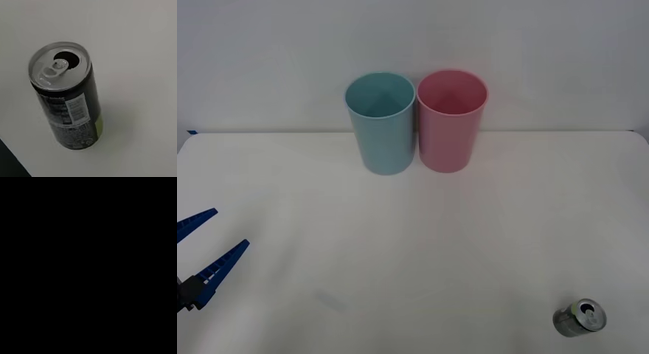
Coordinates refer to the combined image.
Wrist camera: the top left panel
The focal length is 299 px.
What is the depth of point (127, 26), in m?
0.41
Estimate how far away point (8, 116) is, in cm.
33.9
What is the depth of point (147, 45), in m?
0.38
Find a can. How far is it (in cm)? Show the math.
Position in the image: (65, 95)
Endpoints: (38, 101), (96, 90)
Apparent size = √((96 - 38)² + (101 - 90)²) = 59 px
Real size ≈ 5.0 cm
Distance from the camera = focal length · real size / apparent size = 299 · 5.0 / 59 = 25.3 cm
